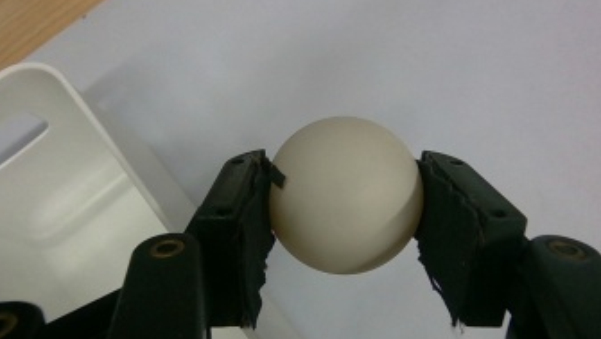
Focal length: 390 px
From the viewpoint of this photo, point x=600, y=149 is 9.3 inches away.
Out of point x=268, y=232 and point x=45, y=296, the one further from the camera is point x=45, y=296.
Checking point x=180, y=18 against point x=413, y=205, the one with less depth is point x=413, y=205.
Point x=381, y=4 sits 10.5 inches from the camera.
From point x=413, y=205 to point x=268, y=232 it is 1.4 inches.
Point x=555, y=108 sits 9.6 inches from the camera.
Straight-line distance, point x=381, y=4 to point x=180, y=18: 5.5 inches.
